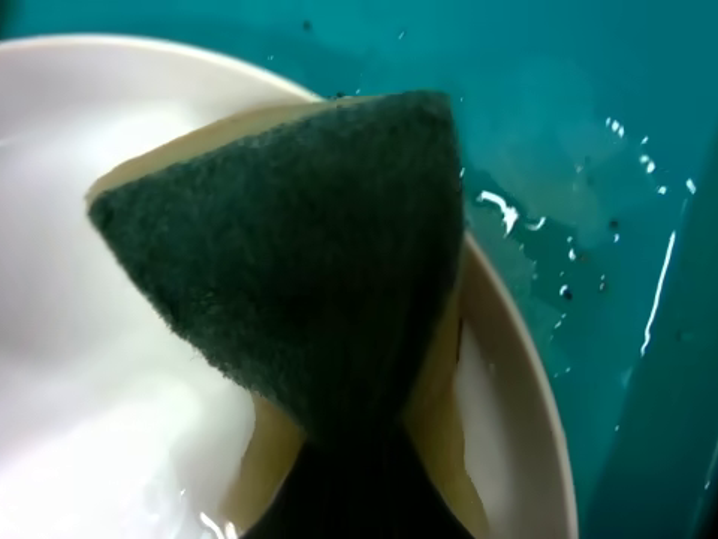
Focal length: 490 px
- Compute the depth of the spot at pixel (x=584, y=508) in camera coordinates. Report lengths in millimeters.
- Approximately 102 mm
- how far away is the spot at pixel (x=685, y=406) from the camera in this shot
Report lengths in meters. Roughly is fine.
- Approximately 0.10 m
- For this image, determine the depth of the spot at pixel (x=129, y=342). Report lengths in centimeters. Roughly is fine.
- Approximately 11 cm
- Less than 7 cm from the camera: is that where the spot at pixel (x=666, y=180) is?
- No
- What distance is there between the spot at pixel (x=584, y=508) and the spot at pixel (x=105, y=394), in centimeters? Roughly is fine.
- Approximately 11 cm
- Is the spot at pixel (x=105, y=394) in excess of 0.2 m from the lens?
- No
